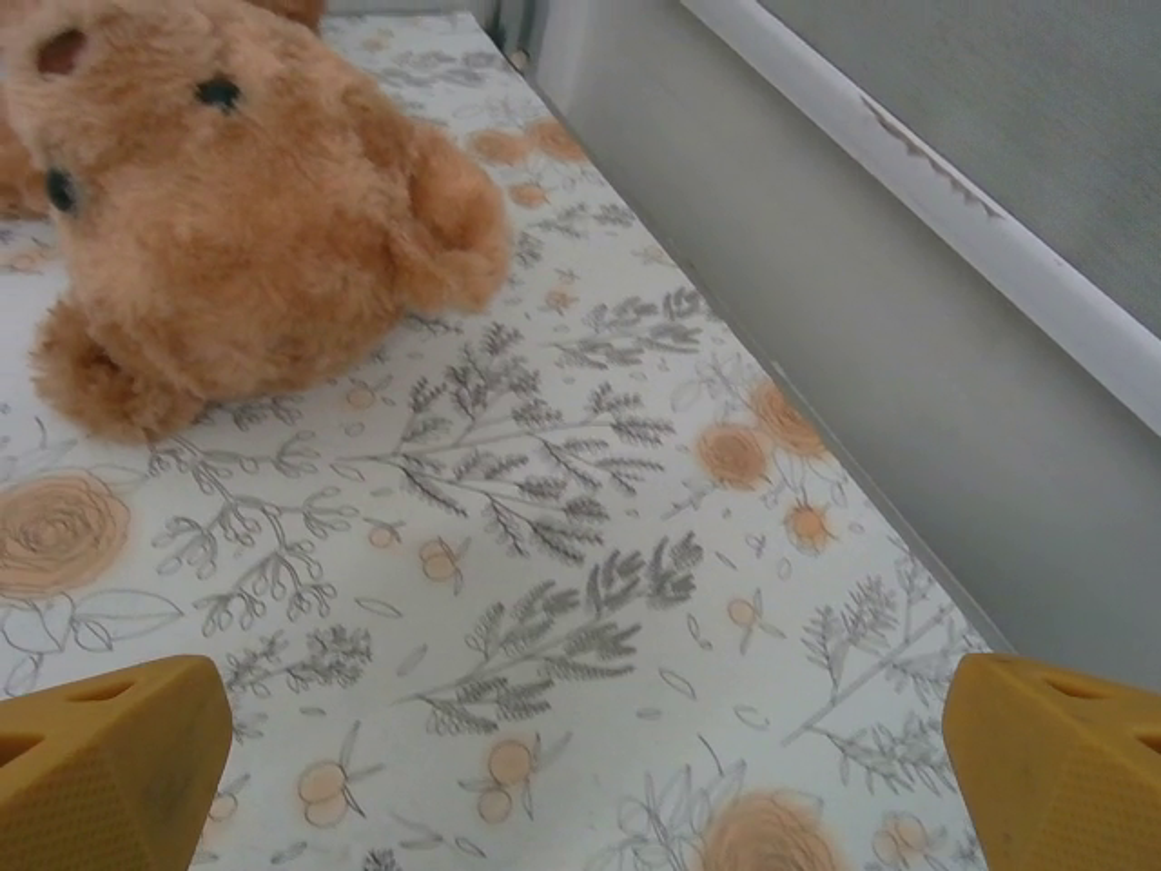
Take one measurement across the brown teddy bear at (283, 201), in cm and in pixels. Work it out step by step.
True size: about 12.1 cm
Edge pixels: (57, 224), (491, 181)
Size in the image = sqrt((491 - 57)^2 + (224 - 181)^2) = 436 px
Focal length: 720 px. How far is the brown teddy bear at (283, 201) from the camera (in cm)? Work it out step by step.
Distance from the camera = focal length * true size / size in the image = 720 * 12.1 / 436 = 20.0 cm
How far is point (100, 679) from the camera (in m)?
0.08
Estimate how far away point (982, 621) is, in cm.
27.5
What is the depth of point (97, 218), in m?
0.18
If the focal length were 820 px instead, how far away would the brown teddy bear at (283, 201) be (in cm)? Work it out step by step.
Distance from the camera = focal length * true size / size in the image = 820 * 12.1 / 436 = 22.8 cm
